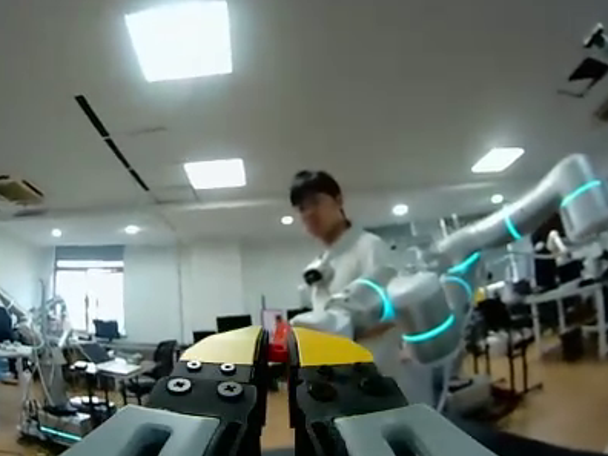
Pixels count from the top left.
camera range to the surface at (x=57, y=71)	4.9 feet.
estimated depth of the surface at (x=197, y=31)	4.8 feet.
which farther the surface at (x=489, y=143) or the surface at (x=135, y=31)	The surface at (x=489, y=143).
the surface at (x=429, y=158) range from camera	12.1 feet.
